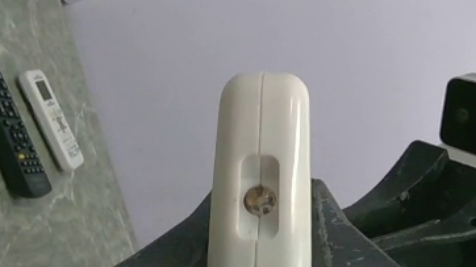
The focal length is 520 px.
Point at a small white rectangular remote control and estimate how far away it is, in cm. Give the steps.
Position in the image: (61, 142)
Edge pixels: (28, 71), (74, 169)
Size in the image = sqrt((74 - 28)**2 + (169 - 71)**2) = 108 px
Actual size ~ 13.0 cm
Depth = focal length * actual size / size in the image = 520 * 13.0 / 108 = 62.6 cm
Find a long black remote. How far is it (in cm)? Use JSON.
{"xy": [17, 159], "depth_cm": 50.9}
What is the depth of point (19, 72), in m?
0.64
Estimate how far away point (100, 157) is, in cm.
80.6
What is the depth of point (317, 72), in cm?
90.7
